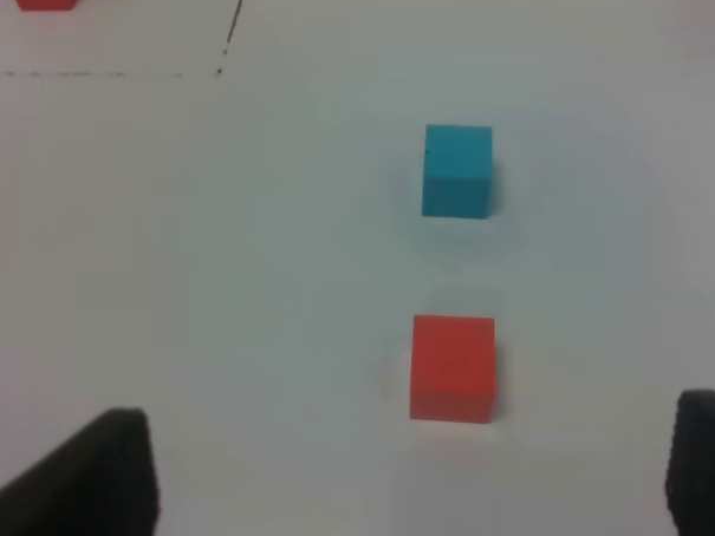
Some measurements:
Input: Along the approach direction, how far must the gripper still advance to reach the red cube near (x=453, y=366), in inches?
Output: 7.8 inches ahead.
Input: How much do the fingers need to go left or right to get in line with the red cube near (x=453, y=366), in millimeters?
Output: Should be 38 millimeters right.
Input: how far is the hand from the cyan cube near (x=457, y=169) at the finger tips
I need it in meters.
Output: The fingertips are 0.308 meters from the cyan cube near (x=457, y=169).
